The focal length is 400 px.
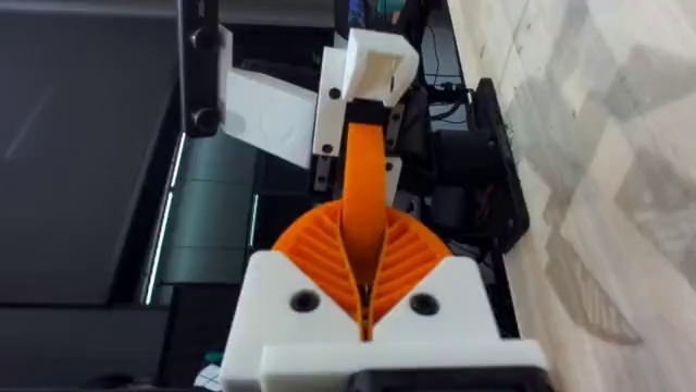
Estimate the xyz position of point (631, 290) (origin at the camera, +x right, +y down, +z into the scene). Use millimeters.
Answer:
(168, 60, 239)

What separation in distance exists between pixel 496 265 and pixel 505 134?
0.143m

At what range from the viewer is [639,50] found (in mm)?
240

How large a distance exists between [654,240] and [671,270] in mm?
19

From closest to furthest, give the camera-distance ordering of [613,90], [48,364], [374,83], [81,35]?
[374,83]
[613,90]
[48,364]
[81,35]

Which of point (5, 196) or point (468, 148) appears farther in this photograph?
point (5, 196)

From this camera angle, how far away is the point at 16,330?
2.403m

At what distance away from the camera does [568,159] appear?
0.310m

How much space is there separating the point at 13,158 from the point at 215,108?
3780mm

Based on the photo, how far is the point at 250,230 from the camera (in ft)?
11.215

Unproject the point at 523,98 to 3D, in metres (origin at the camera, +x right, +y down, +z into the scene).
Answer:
(0.169, -0.091, 0.392)

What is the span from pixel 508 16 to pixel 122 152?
11.463 ft

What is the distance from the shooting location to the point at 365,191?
0.148 meters

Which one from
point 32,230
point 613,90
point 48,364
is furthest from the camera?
point 32,230

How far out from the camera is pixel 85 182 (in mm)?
3093

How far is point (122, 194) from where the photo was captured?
307.2 centimetres

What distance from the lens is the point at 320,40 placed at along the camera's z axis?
160.67 inches

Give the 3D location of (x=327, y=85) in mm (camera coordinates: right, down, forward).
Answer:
(-17, -72, 272)

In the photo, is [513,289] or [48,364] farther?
[48,364]

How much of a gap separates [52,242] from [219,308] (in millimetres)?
1780

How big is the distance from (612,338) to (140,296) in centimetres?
329.7

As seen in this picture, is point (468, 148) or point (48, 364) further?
point (48, 364)

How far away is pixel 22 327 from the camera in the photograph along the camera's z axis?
2.420m
